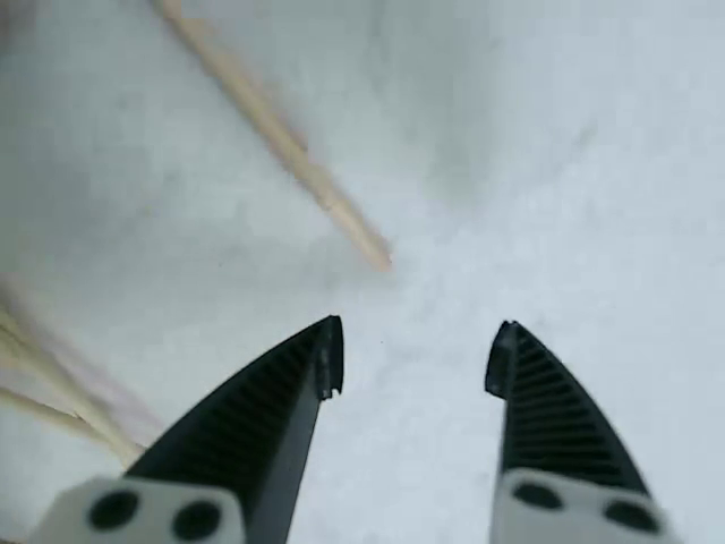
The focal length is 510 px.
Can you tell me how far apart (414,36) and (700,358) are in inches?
5.32

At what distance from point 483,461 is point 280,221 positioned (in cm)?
11.6

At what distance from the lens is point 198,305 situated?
0.544 ft

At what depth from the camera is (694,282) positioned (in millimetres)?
155

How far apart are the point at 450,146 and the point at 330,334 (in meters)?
0.06

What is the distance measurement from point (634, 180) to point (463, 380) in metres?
0.08

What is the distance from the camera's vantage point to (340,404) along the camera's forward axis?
18.1 centimetres

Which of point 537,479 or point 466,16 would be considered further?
point 466,16

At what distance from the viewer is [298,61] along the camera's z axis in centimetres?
13.3

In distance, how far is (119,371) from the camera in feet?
0.59

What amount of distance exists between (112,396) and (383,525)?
0.12 metres

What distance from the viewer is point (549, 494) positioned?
77mm

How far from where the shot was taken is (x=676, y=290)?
15.7 cm

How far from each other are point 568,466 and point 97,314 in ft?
0.49

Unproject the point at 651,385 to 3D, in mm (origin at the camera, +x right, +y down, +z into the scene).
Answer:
(93, 38, 172)

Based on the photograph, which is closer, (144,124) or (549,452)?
(549,452)

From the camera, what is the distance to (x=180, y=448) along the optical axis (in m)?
0.09

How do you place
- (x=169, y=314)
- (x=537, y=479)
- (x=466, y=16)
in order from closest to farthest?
(x=537, y=479) < (x=466, y=16) < (x=169, y=314)

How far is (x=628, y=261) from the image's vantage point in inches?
6.03

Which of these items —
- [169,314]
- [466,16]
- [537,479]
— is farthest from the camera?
[169,314]

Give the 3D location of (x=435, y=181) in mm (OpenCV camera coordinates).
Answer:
(18, -26, 145)

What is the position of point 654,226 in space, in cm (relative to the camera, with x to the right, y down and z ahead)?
(8.1, -1.3, 14.8)
